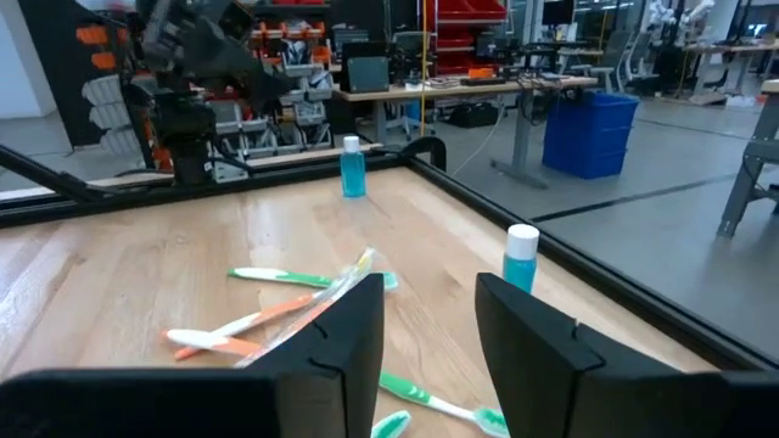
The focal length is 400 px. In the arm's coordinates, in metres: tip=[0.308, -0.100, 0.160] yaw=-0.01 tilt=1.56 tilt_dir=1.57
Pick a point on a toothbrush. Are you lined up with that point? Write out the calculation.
Toothbrush: pixel (488, 419)
Where the gripper would land if it went straight down: below the picture
Error right in the picture: about 0.045 m
Error up in the picture: about 0.088 m
Picture right, in the arm's axes = (cos(yaw), sin(yaw)) = (cos(-0.01), sin(-0.01)) = (1.000, -0.010)
Picture up, in the arm's axes = (-sin(yaw), cos(yaw)) = (0.010, 1.000)
Move = error right * picture right + error up * picture up = 0.045 * (1.000, -0.010) + 0.088 * (0.010, 1.000) = (0.046, 0.088) m
Goal = tip + move = (0.308, -0.100) + (0.046, 0.088) = (0.354, -0.012) m
Length of the move = sqrt(0.046^2 + 0.088^2) = 0.099 m
Lined up (within 0.02 m)? 0.099 >= 0.02, so no
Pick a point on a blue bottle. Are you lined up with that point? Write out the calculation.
Blue bottle: pixel (523, 232)
Where the gripper would land if it went straight down: below the picture
Error right in the picture: about 0.087 m
Error up in the picture: about 0.180 m
Picture right, in the arm's axes = (cos(yaw), sin(yaw)) = (cos(-0.01), sin(-0.01)) = (1.000, -0.010)
Picture up, in the arm's axes = (-sin(yaw), cos(yaw)) = (0.010, 1.000)
Move = error right * picture right + error up * picture up = 0.087 * (1.000, -0.010) + 0.180 * (0.010, 1.000) = (0.089, 0.179) m
Goal = tip + move = (0.308, -0.100) + (0.089, 0.179) = (0.397, 0.079) m
Length of the move = sqrt(0.089^2 + 0.179^2) = 0.200 m
Lined up (within 0.02 m)? 0.200 >= 0.02, so no
